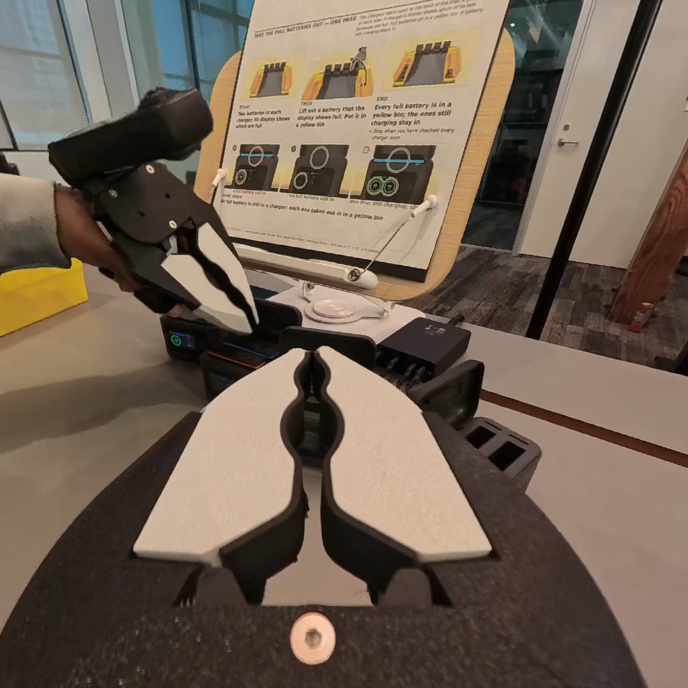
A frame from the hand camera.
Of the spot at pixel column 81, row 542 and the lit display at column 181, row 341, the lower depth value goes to the spot at pixel column 81, row 542.
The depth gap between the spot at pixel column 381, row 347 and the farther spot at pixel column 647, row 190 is 274.8 centimetres.
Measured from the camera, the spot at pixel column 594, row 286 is 299.1 centimetres away.
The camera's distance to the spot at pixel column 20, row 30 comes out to 307.1 centimetres.
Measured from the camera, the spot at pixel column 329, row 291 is 60.7 centimetres away.
